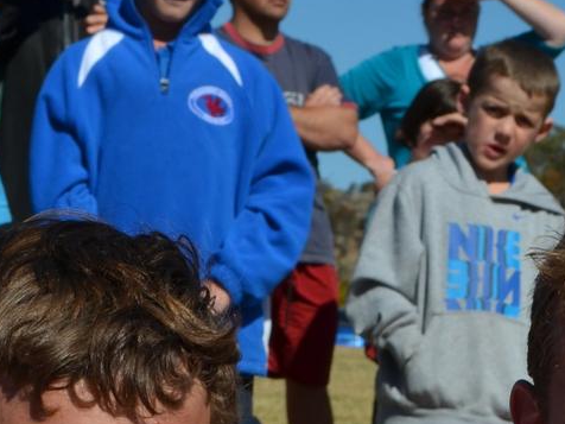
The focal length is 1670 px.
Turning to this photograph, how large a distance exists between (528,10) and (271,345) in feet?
5.82

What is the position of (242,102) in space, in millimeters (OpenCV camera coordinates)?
(-112, -308, 4712)

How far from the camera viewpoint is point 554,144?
209ft

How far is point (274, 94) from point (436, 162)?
0.68 meters

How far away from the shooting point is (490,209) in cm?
517

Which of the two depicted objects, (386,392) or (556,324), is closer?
(556,324)

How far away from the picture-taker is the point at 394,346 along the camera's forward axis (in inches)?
196

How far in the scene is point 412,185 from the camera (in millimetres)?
5157

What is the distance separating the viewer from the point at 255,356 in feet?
15.3

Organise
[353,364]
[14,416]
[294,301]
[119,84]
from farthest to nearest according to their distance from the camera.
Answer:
[353,364] > [294,301] > [119,84] > [14,416]

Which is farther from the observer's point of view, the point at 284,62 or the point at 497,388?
the point at 284,62

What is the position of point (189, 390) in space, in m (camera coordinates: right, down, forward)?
(-0.13, 0.25, 2.36)

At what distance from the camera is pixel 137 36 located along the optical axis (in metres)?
4.72

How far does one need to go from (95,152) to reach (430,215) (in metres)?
1.09

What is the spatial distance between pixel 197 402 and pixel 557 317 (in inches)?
21.4

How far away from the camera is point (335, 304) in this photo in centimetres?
699

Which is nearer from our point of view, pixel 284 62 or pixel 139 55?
pixel 139 55

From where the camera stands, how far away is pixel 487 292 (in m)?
5.07

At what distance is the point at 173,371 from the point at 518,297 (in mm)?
2874

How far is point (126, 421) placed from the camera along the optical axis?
2294mm

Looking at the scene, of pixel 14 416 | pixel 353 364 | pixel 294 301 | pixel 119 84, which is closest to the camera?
pixel 14 416

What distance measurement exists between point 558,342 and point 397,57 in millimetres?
4977

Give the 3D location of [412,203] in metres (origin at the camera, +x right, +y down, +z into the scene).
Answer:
(0.40, -0.03, 5.12)
